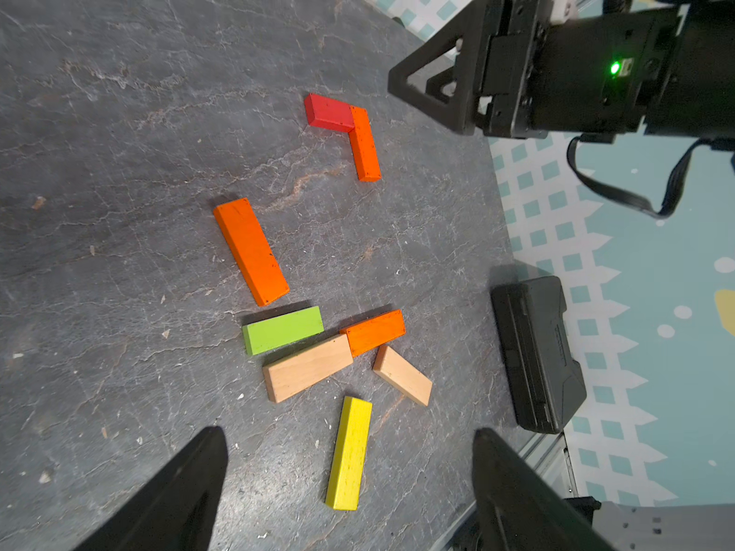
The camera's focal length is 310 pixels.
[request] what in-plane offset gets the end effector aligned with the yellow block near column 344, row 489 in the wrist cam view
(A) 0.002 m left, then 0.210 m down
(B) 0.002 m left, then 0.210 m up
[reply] (A) 0.002 m left, then 0.210 m down
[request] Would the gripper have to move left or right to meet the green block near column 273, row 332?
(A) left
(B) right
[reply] (A) left
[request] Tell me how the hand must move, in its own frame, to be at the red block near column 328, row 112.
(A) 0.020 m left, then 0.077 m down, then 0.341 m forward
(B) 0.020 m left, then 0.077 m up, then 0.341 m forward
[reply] (B) 0.020 m left, then 0.077 m up, then 0.341 m forward
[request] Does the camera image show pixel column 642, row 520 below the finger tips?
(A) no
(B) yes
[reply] (B) yes
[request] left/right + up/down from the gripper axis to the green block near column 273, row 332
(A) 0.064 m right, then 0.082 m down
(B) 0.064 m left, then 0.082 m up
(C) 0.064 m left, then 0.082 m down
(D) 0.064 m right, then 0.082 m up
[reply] (C) 0.064 m left, then 0.082 m down
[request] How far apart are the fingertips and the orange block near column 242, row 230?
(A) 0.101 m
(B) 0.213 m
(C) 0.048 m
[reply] (B) 0.213 m
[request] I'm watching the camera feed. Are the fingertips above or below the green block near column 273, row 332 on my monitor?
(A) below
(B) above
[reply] (A) below
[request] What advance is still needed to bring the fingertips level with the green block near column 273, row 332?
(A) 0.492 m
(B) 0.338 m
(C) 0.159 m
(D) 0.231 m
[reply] (C) 0.159 m
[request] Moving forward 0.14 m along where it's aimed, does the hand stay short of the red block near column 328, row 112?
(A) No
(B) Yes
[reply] (B) Yes
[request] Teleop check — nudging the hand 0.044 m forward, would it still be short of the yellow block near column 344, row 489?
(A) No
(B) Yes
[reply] (B) Yes
